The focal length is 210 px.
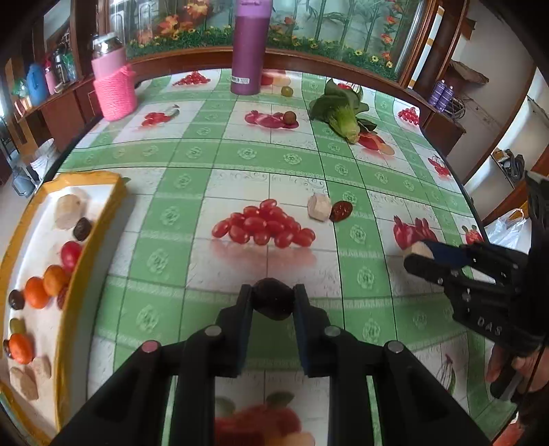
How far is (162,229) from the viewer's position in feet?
0.60

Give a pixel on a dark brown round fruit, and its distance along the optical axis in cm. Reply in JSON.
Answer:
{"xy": [273, 302], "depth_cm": 10.9}

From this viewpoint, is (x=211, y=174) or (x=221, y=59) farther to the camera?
(x=221, y=59)

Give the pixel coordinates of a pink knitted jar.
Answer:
(115, 89)

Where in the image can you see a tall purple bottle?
[249, 51]

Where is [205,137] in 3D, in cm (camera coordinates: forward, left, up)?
(26.2, 9.3, 13.8)

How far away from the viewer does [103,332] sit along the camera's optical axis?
12.4cm

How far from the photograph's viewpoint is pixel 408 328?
0.540ft

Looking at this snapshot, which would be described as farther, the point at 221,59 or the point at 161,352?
the point at 221,59

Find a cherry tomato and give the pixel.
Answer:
(70, 255)

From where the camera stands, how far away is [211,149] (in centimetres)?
25.0

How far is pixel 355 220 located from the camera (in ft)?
0.73

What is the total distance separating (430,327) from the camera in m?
0.17

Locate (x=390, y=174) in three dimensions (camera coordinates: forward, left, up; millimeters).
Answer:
(282, -186, 97)

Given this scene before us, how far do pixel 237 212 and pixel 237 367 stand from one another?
0.523ft

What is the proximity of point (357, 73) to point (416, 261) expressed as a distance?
1.21 meters

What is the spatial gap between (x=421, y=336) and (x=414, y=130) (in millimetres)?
518

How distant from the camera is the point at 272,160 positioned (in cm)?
25.1

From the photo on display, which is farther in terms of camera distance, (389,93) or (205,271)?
(389,93)

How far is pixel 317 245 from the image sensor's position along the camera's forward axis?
0.650 feet

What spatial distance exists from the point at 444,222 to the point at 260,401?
0.34 metres

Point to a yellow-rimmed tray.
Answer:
[73,302]
